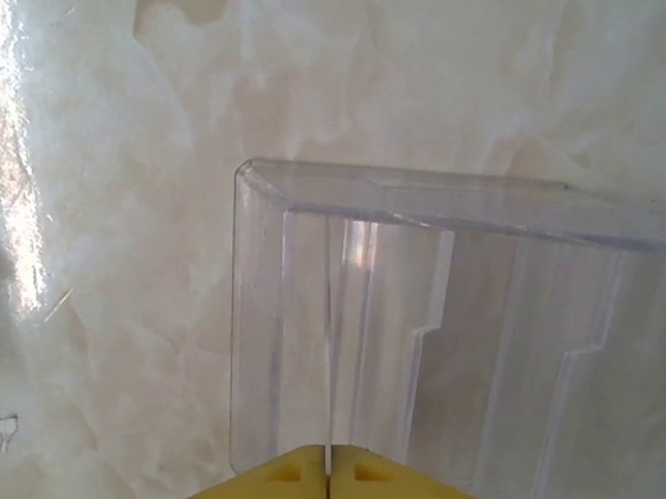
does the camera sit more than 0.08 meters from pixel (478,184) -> Yes
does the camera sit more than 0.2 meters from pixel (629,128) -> No
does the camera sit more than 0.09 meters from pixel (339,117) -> Yes
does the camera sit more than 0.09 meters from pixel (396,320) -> Yes
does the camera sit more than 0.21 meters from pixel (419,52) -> No
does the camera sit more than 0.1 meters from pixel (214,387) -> Yes
